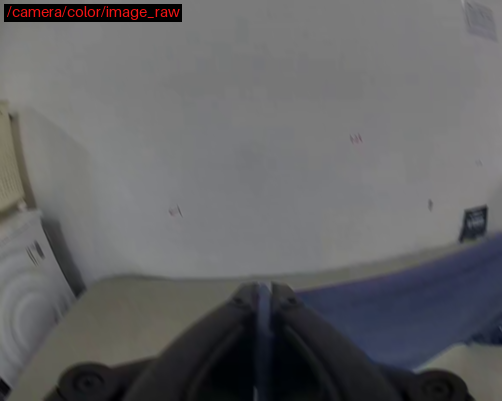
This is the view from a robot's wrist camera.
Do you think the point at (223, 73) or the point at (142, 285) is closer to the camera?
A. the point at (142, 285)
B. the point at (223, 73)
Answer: B.
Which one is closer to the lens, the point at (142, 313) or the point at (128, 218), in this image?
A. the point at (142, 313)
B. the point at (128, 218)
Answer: A.
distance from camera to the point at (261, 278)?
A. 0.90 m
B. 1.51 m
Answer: A.
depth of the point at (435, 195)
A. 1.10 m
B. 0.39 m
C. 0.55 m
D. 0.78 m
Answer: D.
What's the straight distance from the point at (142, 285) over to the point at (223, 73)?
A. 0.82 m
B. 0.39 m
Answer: A.
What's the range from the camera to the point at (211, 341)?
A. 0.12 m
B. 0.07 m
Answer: B.
